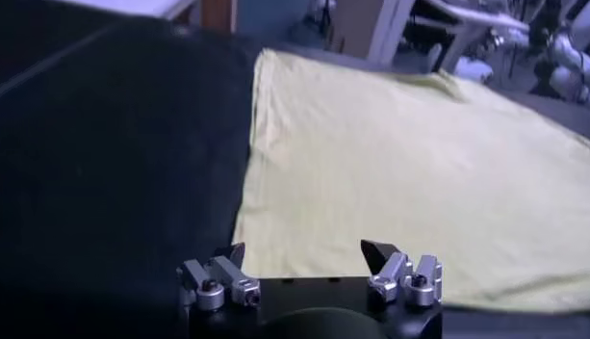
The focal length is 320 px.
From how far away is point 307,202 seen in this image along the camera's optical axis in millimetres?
327

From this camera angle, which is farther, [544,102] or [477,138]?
[544,102]

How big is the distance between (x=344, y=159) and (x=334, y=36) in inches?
62.13

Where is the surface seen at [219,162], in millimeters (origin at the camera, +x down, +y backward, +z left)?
(-8, -348, 83)

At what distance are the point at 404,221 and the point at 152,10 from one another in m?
0.726

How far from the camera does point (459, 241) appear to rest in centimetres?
32.7

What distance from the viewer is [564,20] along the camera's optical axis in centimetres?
168.1

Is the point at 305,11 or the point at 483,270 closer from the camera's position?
the point at 483,270

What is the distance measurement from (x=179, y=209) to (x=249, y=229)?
0.067 metres

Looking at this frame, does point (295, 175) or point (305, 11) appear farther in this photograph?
point (305, 11)

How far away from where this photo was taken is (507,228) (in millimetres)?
358

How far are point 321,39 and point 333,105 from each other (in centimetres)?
314.8

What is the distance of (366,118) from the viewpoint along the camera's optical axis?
48.3 cm

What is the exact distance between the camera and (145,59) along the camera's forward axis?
1.633 ft

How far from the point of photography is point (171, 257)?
248 mm

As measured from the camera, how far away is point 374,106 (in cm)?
52.1

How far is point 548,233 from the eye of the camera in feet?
1.199

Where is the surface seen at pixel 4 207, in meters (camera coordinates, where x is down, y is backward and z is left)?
(0.031, -0.252, 0.237)

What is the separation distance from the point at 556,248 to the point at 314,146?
29.6cm

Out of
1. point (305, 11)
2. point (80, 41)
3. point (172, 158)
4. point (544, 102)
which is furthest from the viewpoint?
point (305, 11)

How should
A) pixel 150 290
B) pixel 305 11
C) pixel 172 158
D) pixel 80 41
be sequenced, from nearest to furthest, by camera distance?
pixel 150 290 → pixel 172 158 → pixel 80 41 → pixel 305 11

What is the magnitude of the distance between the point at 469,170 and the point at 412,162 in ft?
0.279

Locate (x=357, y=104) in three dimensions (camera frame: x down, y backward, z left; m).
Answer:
(-0.105, -0.513, -0.101)
